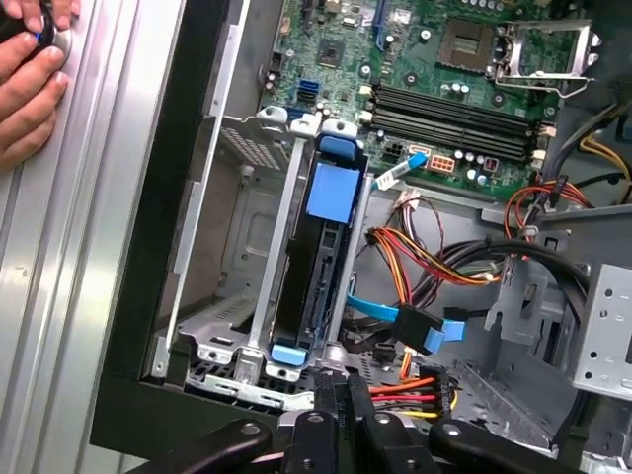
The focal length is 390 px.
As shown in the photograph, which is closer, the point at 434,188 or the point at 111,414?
the point at 111,414

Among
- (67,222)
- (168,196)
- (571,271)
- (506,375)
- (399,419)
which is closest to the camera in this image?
(399,419)

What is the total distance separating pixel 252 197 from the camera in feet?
1.148

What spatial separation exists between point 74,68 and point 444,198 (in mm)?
360

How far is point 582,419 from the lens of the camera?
0.199m

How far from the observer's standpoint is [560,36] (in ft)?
1.067

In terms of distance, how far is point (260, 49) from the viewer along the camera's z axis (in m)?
0.307

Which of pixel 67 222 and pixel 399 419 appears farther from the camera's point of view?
pixel 67 222

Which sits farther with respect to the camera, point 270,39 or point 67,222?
point 67,222

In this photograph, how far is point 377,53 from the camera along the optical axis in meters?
0.331

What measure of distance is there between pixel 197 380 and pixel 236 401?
2.2 centimetres

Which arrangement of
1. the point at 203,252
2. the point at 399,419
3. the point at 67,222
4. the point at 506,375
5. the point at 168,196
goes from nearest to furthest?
the point at 399,419
the point at 168,196
the point at 203,252
the point at 506,375
the point at 67,222

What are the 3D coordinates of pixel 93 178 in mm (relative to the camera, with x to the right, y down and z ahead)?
(-207, -59, 360)

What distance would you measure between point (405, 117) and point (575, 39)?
0.149 m

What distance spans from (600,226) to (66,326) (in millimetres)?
437

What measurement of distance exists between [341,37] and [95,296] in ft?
1.057

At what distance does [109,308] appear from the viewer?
361 mm

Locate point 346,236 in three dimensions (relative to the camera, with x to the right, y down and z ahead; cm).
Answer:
(1.6, -0.3, 20.3)

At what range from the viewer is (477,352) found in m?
0.343

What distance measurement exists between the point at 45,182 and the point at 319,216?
1.014 ft

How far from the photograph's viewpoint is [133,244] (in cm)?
18.0

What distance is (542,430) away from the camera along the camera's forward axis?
0.775 feet

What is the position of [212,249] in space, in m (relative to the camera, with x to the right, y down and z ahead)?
(-0.080, 0.006, 0.304)
